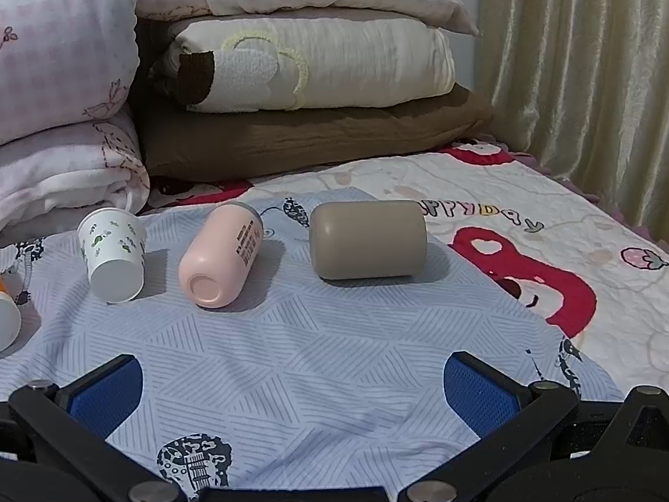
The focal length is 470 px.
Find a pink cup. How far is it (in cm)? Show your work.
Position in the image: (220, 256)
Edges: (192, 240), (251, 269)
Span in the image = √((251 - 192)² + (269 - 240)²) = 66 px
Physical span ≈ 6.0 cm
Depth = focal length × physical span / span in the image = 470 × 6.0 / 66 = 42.7 cm
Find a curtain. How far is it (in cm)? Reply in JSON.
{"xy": [646, 35], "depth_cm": 72.8}
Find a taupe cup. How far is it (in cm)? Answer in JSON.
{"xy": [368, 240], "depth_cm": 43.5}
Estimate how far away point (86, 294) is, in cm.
43.8
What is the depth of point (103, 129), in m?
0.565
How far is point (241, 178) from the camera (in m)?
0.740
